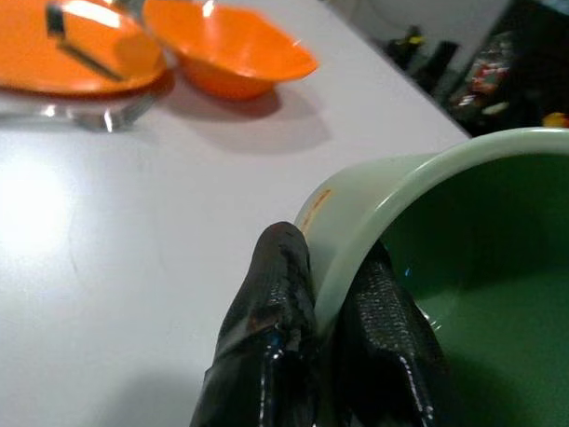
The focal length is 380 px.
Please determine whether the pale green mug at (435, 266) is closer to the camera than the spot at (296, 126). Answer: yes
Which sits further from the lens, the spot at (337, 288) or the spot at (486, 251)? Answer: the spot at (486, 251)
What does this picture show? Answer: It shows a close-up of black gripper fingers on either side of the rim of a pale green container, with orange dishes on the white surface behind it.
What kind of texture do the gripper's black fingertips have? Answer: A fine, woven-looking texture
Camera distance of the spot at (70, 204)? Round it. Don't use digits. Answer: twenty-three centimetres
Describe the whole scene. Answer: A gripper with black fingers is at the rim of a pale green, cup-like container over a glossy white surface. Orange dishes sit at the upper left, one of them on or in something clear. The upper right background is dark and blurry, with some cluttered items.
